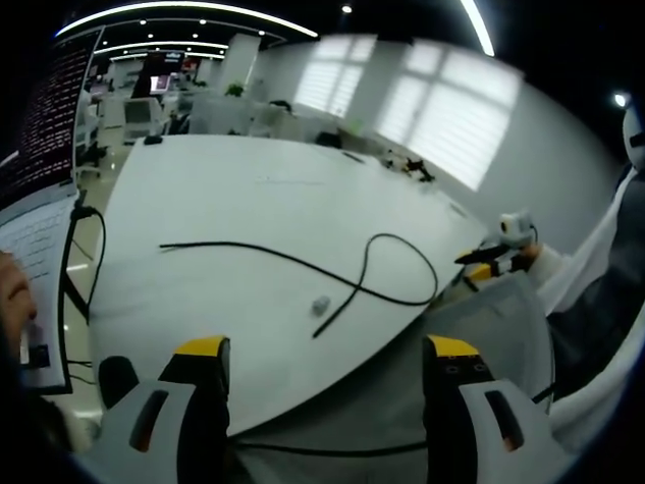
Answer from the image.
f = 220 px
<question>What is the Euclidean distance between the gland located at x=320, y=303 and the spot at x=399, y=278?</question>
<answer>around 242 millimeters</answer>
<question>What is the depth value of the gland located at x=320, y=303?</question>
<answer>around 347 millimeters</answer>
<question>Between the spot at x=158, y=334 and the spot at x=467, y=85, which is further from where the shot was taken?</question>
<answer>the spot at x=467, y=85</answer>
